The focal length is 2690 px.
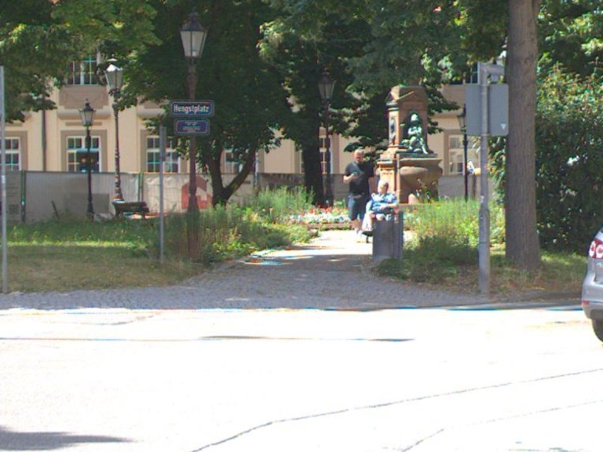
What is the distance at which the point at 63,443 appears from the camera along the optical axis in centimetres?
1664

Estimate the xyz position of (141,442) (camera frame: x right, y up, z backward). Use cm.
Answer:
(-98, -132, -1654)

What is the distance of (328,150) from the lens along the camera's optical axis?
77321 mm

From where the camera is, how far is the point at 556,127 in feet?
135

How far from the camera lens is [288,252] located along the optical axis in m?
46.1

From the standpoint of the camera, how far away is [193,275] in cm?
3832

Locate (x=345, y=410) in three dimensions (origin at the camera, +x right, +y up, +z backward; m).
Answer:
(0.31, -1.31, -19.35)

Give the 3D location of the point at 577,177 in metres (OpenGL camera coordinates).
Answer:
(4.88, 0.85, -47.37)

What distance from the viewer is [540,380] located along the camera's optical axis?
22135 mm

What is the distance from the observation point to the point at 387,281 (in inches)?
1550

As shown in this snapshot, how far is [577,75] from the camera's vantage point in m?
47.3

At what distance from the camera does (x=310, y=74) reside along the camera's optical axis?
74091mm
